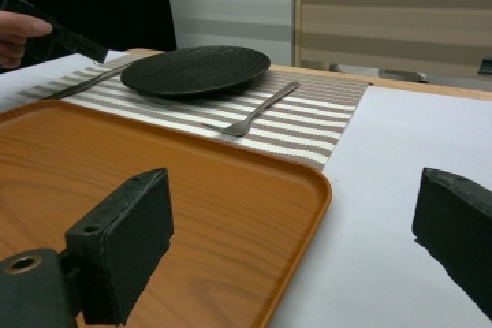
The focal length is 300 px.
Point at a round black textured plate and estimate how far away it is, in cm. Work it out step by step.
Position in the image: (190, 71)
Opposite edges: (122, 80), (268, 59)
Apparent size = sqrt((268 - 122)**2 + (80 - 59)**2) = 148 px
Physical size ~ 20.3 cm
Distance = focal length * physical size / apparent size = 300 * 20.3 / 148 = 41.1 cm
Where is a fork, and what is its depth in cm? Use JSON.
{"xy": [239, 129], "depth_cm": 30.8}
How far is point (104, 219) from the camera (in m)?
0.065
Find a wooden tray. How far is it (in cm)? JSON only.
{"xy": [60, 151], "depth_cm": 28.4}
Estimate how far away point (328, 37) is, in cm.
140.0
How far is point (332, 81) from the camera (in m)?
0.422
